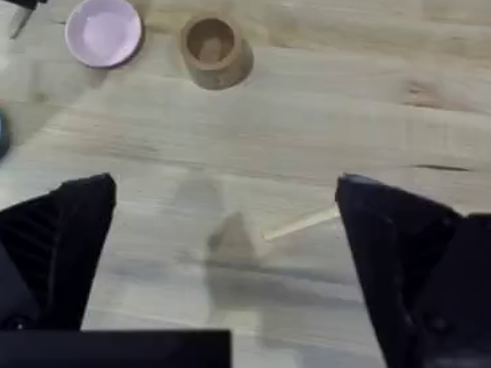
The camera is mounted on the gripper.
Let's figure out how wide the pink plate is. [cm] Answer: 7.7 cm
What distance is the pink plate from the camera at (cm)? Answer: 50.7 cm
